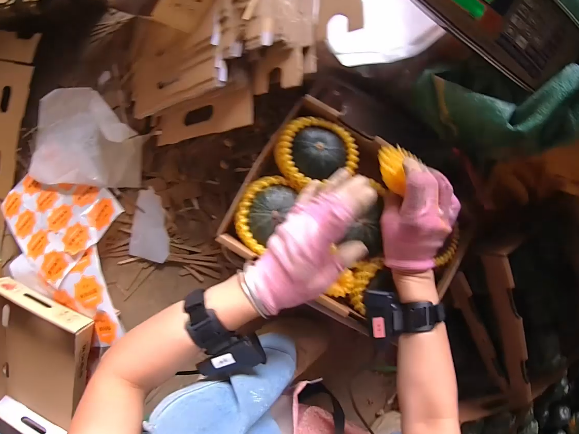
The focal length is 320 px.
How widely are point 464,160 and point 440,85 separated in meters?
0.122

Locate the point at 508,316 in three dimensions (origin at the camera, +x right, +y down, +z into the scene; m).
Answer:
(0.339, 0.140, 0.381)

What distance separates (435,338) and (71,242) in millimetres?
559

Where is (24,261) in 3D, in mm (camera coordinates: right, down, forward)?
(-475, 64, 417)

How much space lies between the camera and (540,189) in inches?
15.92

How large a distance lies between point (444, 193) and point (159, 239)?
1.469 ft

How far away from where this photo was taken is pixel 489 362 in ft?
1.481

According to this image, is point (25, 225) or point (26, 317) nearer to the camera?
point (26, 317)

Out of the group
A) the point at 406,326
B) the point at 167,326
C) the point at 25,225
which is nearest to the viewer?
the point at 167,326

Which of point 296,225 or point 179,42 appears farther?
point 179,42

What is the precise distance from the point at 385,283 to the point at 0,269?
2.452ft

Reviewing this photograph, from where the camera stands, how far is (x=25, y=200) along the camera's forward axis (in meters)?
0.455

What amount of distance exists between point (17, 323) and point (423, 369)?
0.667 m

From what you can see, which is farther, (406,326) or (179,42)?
(179,42)

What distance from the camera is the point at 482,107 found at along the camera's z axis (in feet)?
0.998

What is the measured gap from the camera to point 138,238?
51.4 cm

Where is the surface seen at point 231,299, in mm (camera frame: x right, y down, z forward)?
(-58, 82, 304)

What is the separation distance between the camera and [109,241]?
0.516 metres

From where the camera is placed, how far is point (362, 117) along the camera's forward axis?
48.3 centimetres

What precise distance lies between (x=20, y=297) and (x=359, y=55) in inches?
24.31

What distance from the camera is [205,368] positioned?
31.0cm

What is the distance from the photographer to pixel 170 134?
473mm

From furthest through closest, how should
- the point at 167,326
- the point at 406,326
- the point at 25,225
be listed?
the point at 25,225 > the point at 406,326 > the point at 167,326
